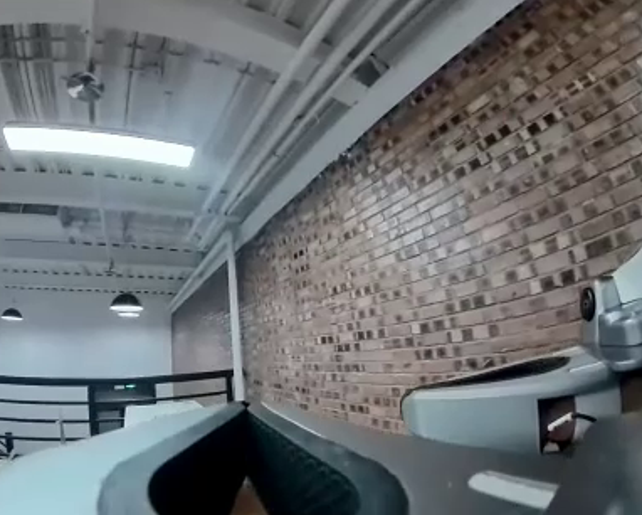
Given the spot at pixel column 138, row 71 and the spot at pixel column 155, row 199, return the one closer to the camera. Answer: the spot at pixel column 138, row 71
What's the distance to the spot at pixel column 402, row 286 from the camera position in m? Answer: 1.3 m
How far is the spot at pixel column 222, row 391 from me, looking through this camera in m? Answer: 2.4 m
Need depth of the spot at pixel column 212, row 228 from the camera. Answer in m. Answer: 2.8 m
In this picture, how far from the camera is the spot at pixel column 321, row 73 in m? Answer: 1.3 m
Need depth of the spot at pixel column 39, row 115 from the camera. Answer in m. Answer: 1.1 m
